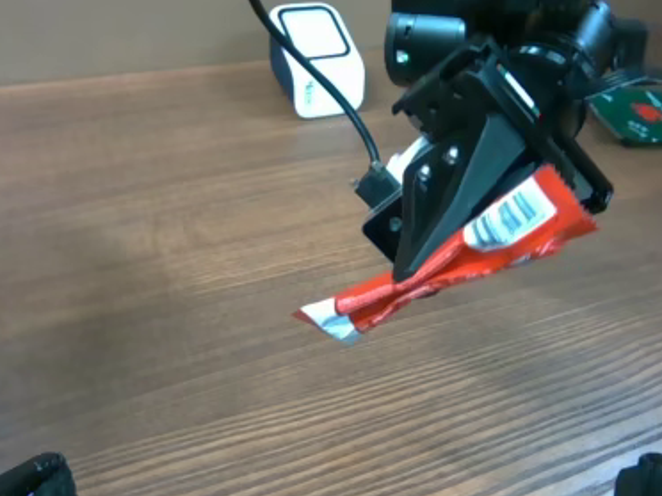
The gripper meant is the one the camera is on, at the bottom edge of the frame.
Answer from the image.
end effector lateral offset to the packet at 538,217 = right 65 mm
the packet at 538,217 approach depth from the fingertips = 122 mm
